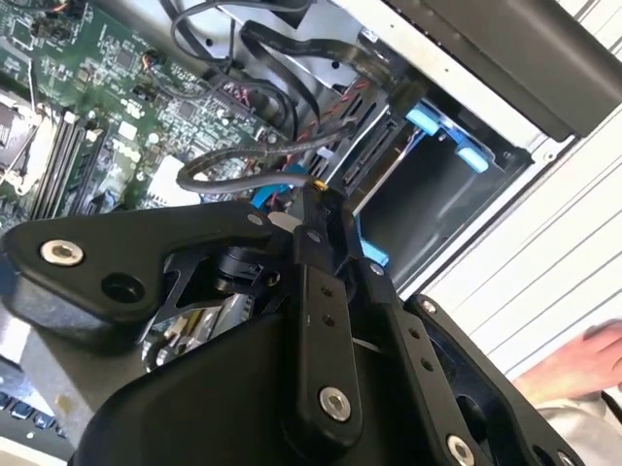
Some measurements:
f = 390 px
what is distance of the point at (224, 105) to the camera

The point at (224, 105) sits about 311 millimetres away.

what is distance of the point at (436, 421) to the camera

The point at (436, 421) sits about 71 millimetres away.

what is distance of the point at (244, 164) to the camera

The point at (244, 164) sits about 333 millimetres away.

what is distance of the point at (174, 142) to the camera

The point at (174, 142) sits about 332 millimetres away.

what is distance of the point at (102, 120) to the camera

The point at (102, 120) sits about 328 millimetres away.

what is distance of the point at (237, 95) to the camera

The point at (237, 95) sits about 305 millimetres away.

